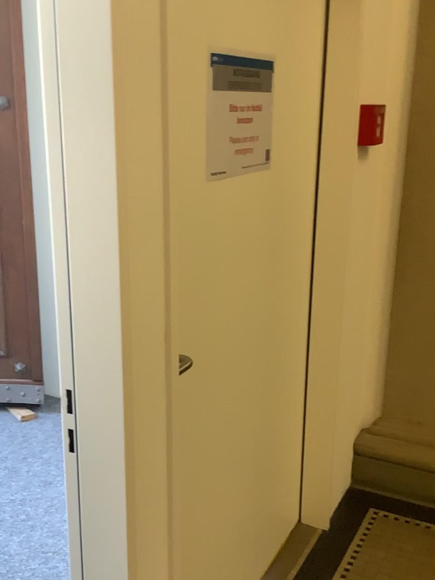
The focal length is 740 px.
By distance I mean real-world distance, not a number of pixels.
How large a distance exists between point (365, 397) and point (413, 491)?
421mm

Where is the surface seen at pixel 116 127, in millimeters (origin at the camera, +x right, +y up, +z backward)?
(-160, 257, -1163)

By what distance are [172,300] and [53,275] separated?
273 millimetres

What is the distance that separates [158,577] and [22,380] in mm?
2292

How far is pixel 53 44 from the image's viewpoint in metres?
1.19

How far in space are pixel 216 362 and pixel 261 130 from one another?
64 cm

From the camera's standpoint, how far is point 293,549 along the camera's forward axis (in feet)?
8.65

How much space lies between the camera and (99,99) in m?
1.16

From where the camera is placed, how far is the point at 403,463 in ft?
9.90

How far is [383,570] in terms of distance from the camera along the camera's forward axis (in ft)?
8.35

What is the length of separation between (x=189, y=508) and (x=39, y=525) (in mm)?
1083

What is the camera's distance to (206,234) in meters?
1.78

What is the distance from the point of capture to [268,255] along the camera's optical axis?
7.15 feet

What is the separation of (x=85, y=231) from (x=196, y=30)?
2.06 ft

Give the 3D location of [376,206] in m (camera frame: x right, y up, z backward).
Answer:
(0.62, 0.32, -2.89)

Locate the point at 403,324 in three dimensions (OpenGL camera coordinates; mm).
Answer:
(749, -139, -2967)

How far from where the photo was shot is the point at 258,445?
7.68 feet

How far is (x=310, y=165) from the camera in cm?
238
